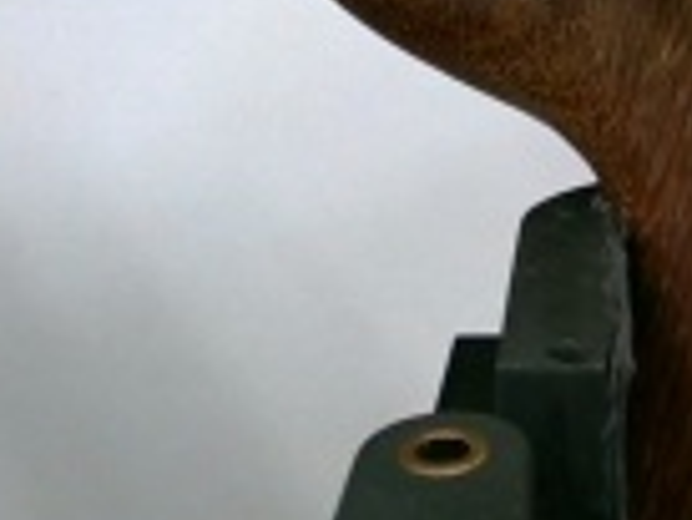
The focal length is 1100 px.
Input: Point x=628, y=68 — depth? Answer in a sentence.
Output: It's 0.083 metres away.
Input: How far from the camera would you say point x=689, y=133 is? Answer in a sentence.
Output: It's 0.082 metres away.
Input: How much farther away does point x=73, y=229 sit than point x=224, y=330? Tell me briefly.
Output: Estimated 0.045 metres.
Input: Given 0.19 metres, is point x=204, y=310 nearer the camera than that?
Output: no
